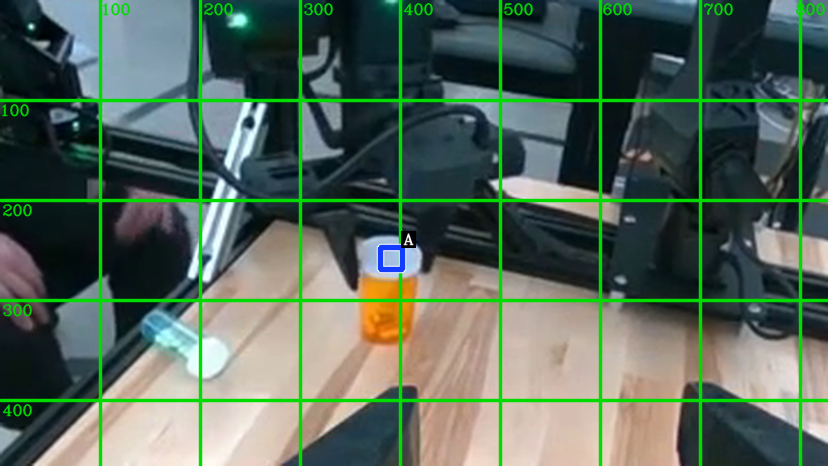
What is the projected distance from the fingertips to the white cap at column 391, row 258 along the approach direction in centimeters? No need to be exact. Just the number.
40

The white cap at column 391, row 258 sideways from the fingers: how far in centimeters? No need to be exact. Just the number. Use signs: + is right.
-8

